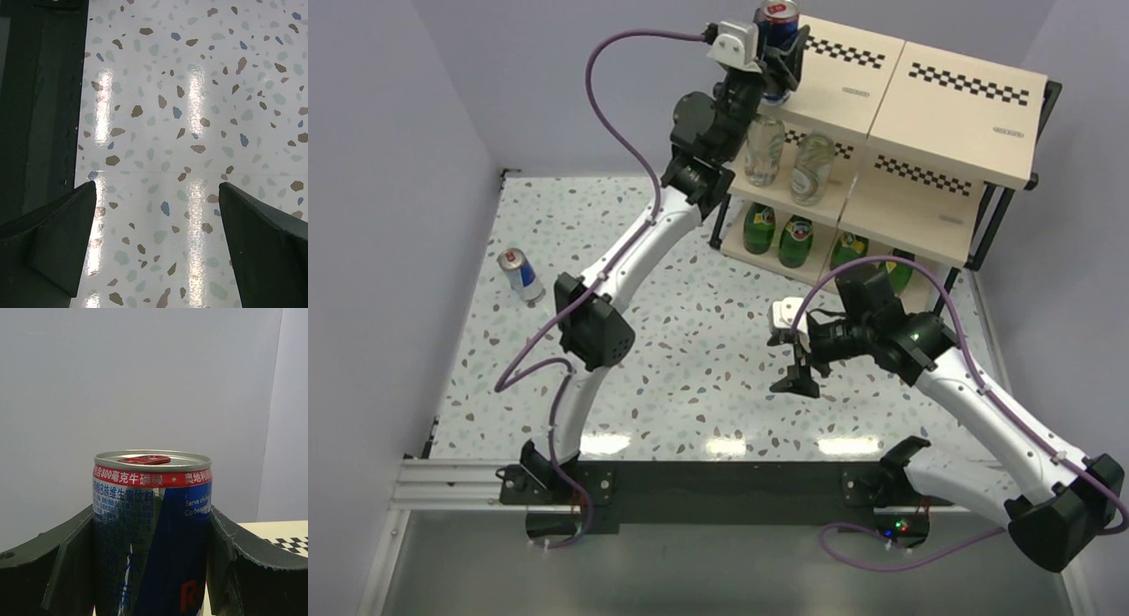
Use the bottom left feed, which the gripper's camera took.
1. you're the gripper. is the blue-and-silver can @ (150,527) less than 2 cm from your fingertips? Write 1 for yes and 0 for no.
0
